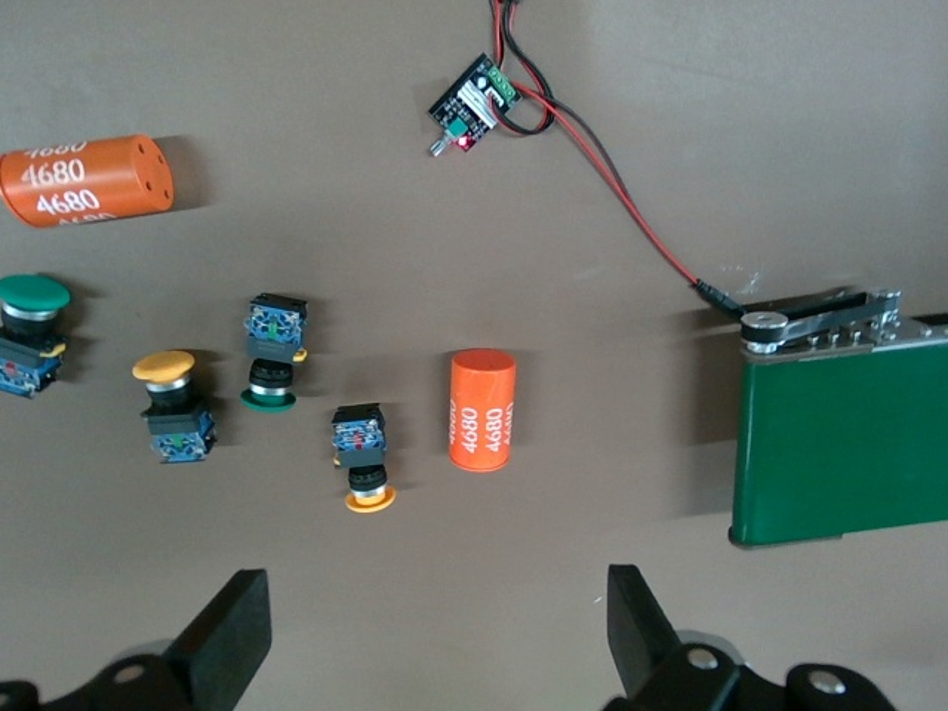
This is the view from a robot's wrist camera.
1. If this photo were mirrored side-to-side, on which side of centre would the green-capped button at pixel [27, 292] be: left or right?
right
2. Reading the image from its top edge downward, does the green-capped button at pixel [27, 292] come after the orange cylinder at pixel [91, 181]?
yes
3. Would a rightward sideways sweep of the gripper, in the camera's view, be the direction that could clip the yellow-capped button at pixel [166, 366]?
no
